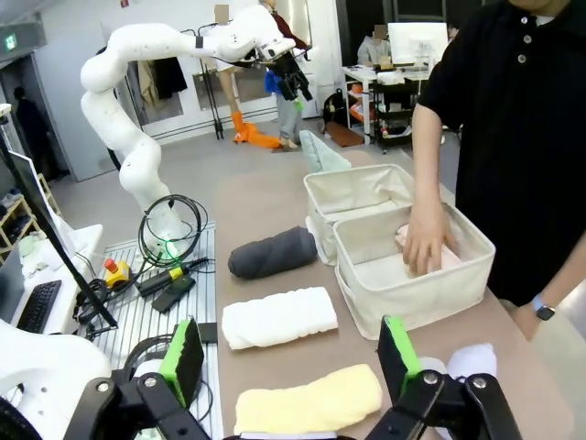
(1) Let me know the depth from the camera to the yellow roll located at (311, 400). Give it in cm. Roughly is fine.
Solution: Approx. 46 centimeters.
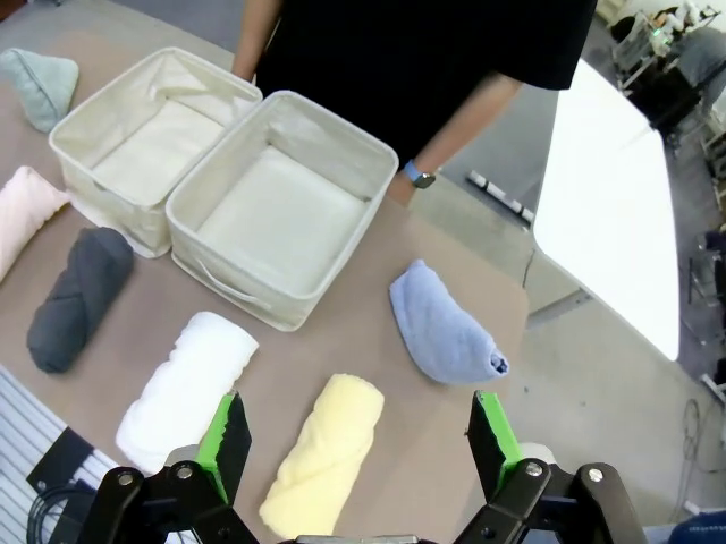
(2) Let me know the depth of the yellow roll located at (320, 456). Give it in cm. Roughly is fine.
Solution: Approx. 47 centimeters.
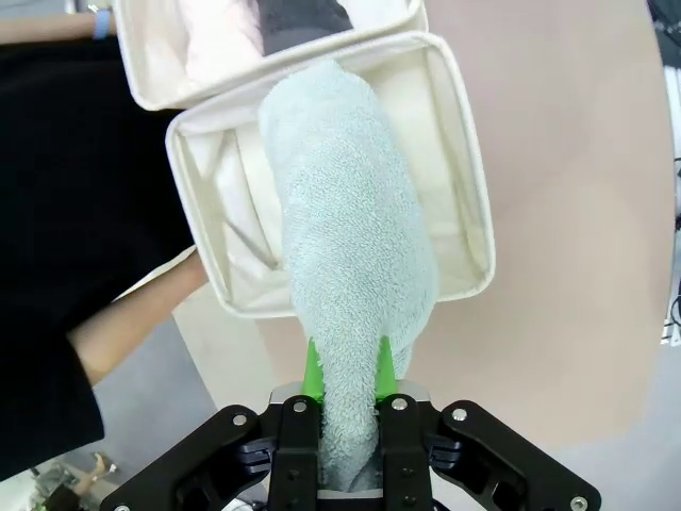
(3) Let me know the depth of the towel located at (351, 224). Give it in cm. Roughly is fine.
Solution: Approx. 16 centimeters.
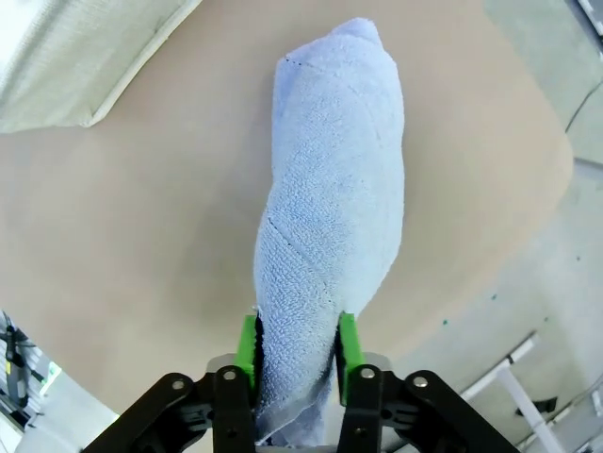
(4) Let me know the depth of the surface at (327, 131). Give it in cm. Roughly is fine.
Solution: Approx. 15 centimeters.
